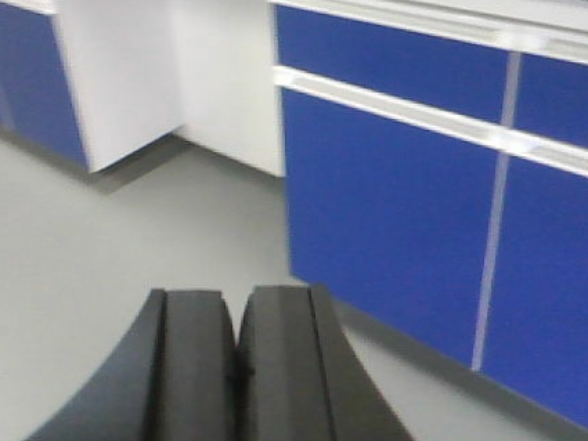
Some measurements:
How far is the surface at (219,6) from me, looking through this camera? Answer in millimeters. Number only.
1603

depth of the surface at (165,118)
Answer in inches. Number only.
72.9

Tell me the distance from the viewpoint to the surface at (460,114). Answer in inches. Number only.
36.8

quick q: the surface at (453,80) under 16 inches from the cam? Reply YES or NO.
NO

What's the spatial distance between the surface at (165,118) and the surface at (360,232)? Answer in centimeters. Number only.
86.8

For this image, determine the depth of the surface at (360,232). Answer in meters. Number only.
1.184

